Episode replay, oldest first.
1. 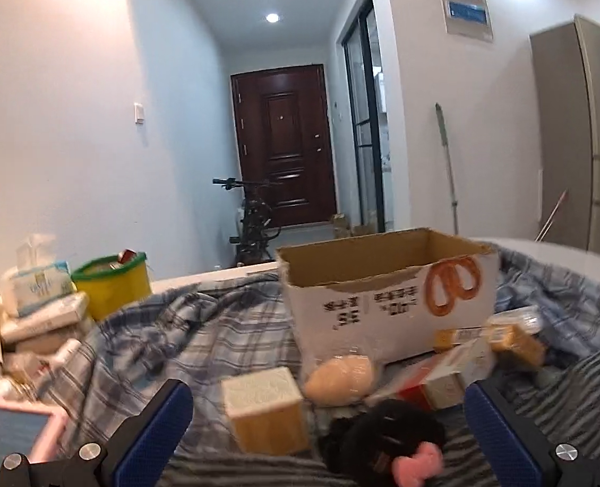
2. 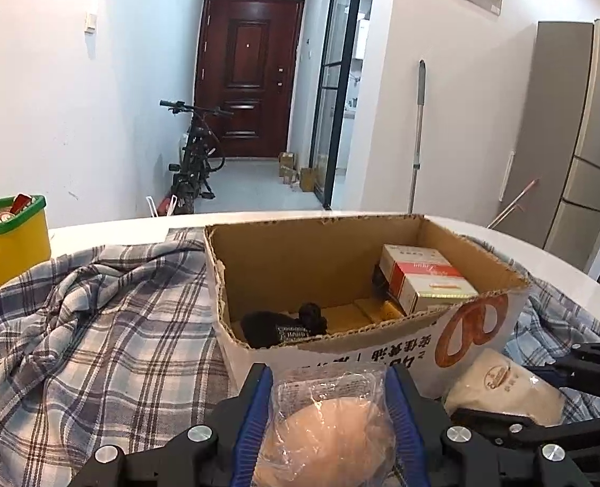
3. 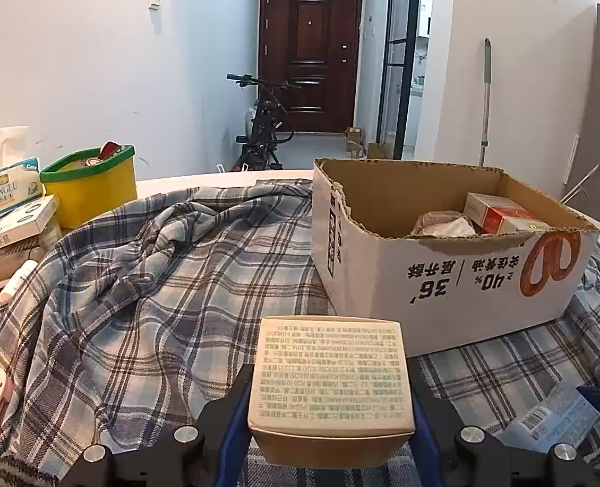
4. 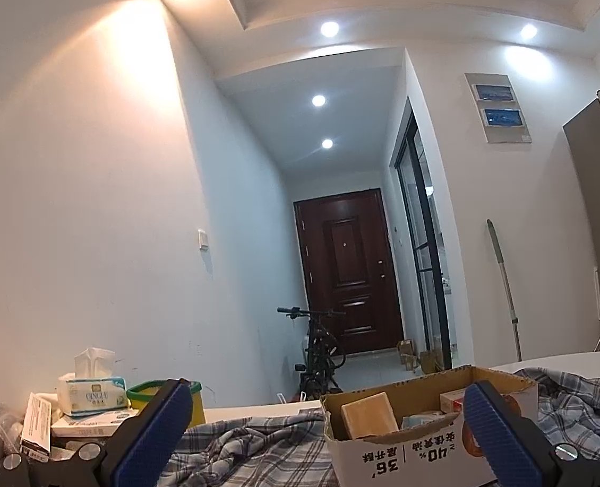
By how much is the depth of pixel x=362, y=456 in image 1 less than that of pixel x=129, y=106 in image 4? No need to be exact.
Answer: 88 cm.
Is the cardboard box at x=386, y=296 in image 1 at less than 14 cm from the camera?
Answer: No.
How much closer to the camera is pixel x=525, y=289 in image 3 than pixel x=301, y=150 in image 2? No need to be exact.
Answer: 333 cm.
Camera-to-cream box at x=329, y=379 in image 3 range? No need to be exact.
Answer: 9 cm.
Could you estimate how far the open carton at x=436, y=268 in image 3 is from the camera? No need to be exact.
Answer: 17 cm.
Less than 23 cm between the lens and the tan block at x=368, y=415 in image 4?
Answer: No.
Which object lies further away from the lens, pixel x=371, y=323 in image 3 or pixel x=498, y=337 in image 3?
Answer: Pixel x=498, y=337 in image 3.
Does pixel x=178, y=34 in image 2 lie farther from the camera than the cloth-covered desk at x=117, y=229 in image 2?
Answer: Yes.
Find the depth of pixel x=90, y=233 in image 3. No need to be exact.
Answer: 28 cm.
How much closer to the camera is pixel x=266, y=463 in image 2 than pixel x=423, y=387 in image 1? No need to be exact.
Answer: 9 cm.
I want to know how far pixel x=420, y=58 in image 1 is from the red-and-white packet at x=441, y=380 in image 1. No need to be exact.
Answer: 180 cm.
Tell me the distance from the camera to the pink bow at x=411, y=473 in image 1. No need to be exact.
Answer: 12 cm.
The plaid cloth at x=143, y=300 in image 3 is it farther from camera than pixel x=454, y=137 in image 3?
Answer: No.
